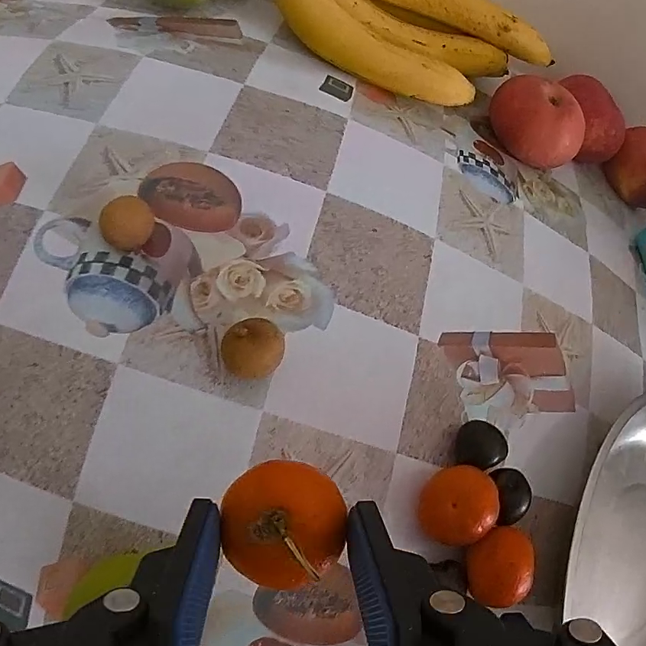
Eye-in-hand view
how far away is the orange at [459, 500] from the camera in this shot 19.0 cm
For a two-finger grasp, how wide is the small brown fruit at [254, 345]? 2.7 cm
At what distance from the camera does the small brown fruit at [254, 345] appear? 19.0 cm
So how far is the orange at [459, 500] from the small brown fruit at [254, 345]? 11.0 cm
